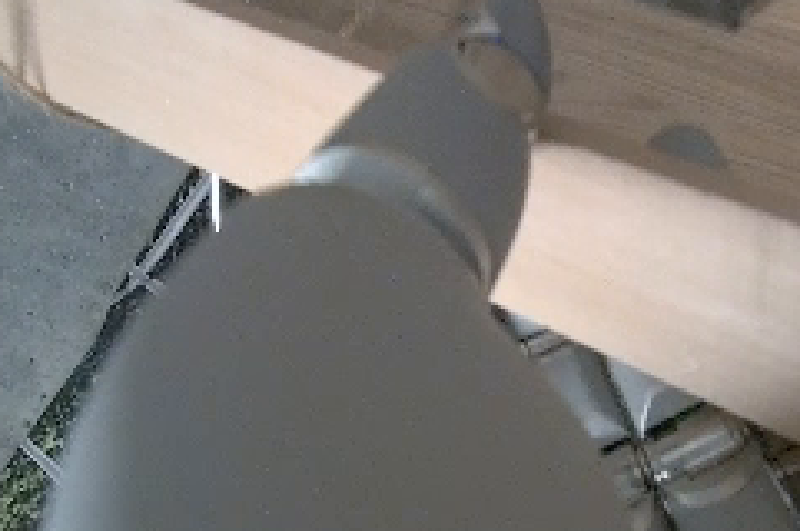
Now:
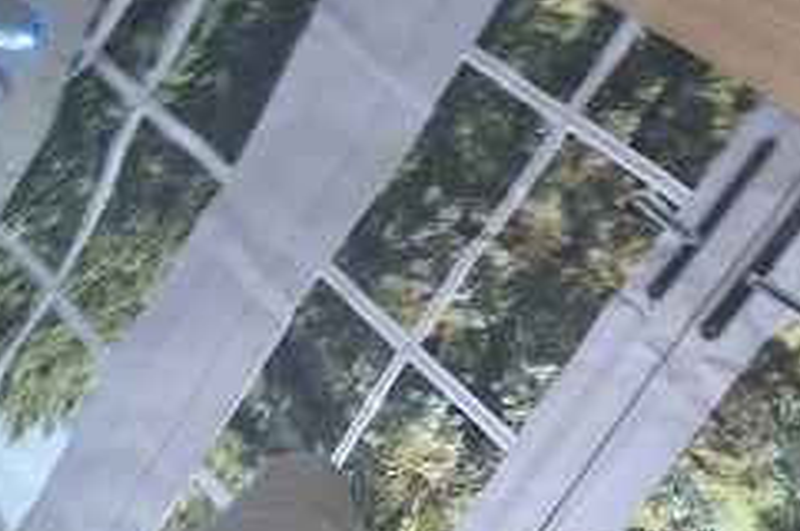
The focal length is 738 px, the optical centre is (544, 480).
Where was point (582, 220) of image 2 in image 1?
hidden
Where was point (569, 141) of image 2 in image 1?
hidden
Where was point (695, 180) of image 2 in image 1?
hidden
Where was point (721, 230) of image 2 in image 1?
out of view
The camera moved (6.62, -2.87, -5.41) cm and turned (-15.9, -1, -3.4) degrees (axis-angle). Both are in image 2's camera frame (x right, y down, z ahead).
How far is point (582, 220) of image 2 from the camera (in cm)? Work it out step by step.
In image 1: hidden, so can't triangulate
Depth: about 53.7 cm
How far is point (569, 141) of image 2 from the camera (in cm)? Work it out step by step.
In image 1: hidden, so can't triangulate
Depth: about 55.2 cm
